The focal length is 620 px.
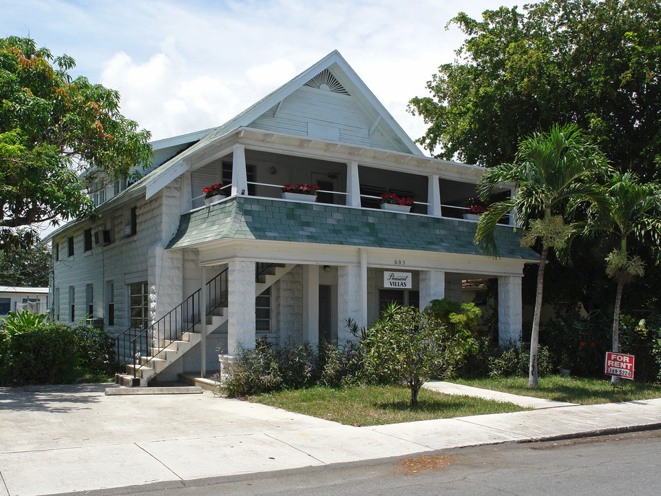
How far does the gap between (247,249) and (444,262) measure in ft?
19.9

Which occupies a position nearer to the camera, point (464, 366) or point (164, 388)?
point (164, 388)

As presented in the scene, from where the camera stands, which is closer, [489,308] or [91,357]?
[91,357]

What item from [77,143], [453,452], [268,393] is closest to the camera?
[453,452]

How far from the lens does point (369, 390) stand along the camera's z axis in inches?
532

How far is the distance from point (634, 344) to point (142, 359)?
41.0 ft

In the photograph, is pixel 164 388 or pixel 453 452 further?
pixel 164 388

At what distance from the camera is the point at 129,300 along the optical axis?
740 inches

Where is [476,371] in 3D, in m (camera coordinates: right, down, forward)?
(3.86, 3.27, 16.39)

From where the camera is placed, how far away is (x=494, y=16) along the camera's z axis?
75.1ft

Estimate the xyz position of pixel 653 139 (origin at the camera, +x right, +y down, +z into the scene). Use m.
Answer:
(9.22, -3.09, 17.67)

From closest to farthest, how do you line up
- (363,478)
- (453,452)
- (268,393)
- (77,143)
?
(363,478), (453,452), (268,393), (77,143)

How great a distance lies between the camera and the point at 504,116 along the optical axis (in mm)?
20563

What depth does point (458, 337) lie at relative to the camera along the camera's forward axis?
483 inches

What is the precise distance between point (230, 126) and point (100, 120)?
3.38 m

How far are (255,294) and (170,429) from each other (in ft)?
15.8

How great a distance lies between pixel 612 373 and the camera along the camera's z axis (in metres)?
14.2

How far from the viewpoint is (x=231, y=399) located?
42.8 ft

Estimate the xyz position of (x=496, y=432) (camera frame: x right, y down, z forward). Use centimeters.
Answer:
(257, 286, 956)

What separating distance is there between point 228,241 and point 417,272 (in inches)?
337

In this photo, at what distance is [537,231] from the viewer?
13427 mm

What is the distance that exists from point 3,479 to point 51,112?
10.5 metres

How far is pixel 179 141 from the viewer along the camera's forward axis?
20.2 meters
